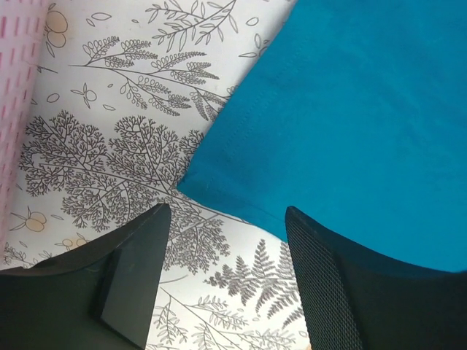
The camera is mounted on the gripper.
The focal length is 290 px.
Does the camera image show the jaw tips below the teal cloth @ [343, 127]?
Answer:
yes
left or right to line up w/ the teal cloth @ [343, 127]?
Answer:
right
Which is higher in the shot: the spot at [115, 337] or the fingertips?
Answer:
the fingertips
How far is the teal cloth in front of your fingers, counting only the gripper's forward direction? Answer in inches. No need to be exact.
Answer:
around 2 inches
